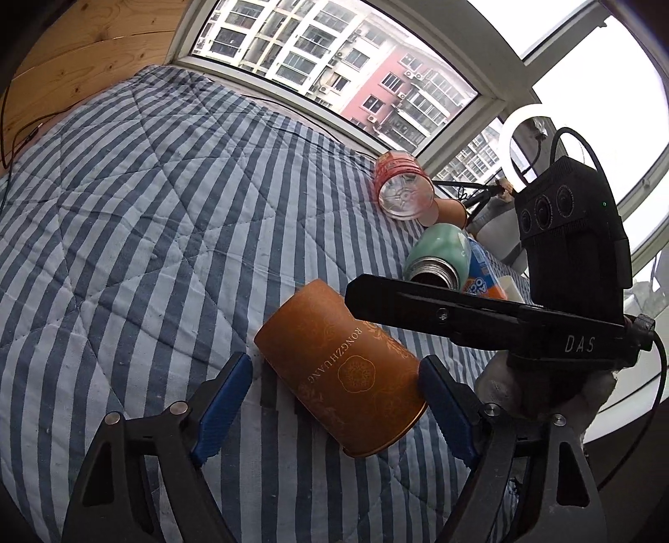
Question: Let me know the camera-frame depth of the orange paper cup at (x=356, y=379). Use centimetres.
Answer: 11.1

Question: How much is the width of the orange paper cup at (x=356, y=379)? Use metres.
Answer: 0.054

